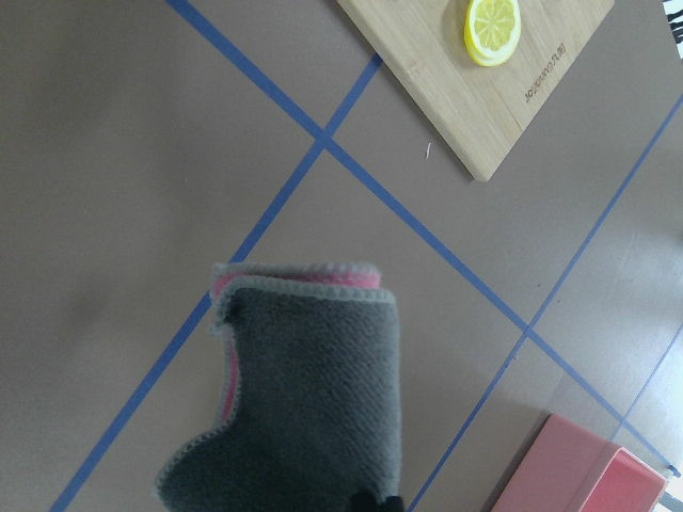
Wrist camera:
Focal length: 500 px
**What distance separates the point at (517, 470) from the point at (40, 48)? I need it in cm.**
~73.1 centimeters

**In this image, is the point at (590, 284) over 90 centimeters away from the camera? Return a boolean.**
false

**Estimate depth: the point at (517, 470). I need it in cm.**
~70.4 centimeters

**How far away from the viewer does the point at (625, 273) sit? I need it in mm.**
~717 millimeters

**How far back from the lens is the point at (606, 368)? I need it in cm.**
~77.2 centimeters

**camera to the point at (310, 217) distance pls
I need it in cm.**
~41.3 centimeters

